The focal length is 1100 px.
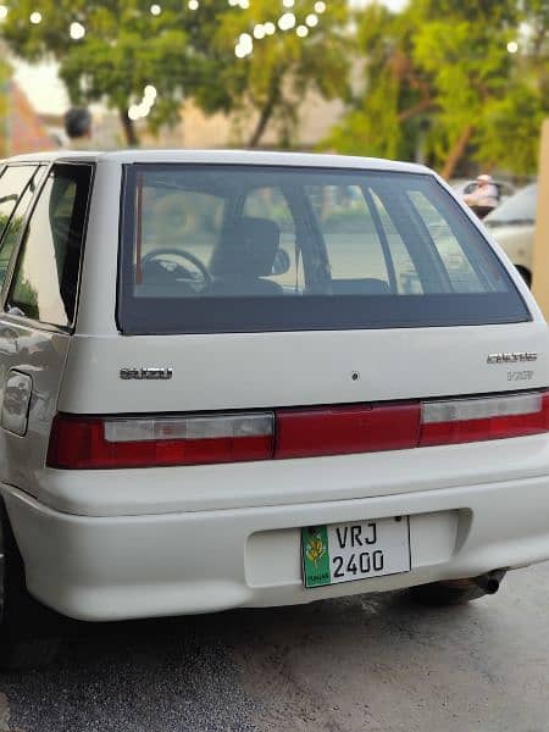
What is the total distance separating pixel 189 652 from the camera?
364 centimetres

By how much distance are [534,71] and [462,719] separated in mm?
30561

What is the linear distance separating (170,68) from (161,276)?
36780 mm

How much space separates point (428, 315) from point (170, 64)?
3646 centimetres

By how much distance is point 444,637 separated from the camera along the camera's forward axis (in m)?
3.82

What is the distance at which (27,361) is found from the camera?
10.4 ft

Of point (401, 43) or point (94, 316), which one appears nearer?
point (94, 316)

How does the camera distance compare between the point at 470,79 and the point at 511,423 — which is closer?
the point at 511,423

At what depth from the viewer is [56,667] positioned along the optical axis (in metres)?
3.51

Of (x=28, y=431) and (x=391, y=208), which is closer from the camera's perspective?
(x=28, y=431)

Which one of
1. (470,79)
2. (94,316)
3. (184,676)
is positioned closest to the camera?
(94,316)

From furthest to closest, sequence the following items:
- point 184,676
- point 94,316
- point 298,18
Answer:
point 298,18 → point 184,676 → point 94,316

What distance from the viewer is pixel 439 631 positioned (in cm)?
388

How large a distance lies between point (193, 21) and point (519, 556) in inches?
1537

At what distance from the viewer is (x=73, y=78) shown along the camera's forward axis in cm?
3847

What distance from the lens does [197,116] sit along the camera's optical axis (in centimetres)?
6141

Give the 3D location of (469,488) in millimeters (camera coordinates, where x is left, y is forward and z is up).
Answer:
(-569, 3217, -359)

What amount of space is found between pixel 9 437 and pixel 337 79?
3747cm

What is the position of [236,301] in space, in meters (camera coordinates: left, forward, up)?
(0.11, 3.10, 0.18)

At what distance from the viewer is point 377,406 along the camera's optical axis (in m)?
3.15

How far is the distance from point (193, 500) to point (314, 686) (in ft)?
2.89

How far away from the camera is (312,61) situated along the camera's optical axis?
1544 inches

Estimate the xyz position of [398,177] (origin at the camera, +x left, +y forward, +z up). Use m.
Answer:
(-0.41, 3.69, 0.63)
